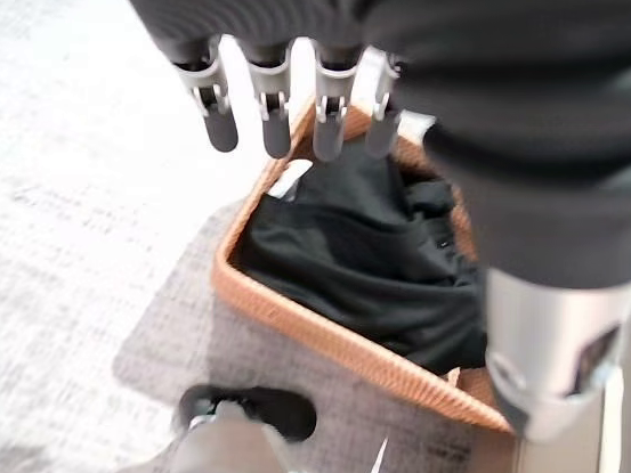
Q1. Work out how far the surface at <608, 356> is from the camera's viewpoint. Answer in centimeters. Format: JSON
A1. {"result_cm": 9.1}

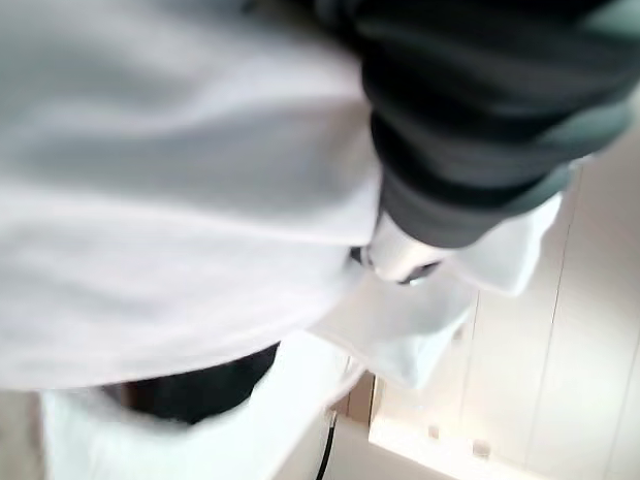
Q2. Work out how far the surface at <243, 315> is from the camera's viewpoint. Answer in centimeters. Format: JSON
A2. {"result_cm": 10.3}

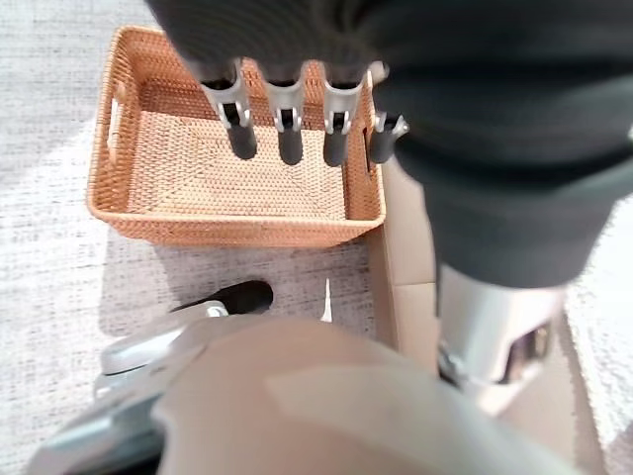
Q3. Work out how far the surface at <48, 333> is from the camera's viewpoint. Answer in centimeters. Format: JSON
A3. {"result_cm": 53.1}

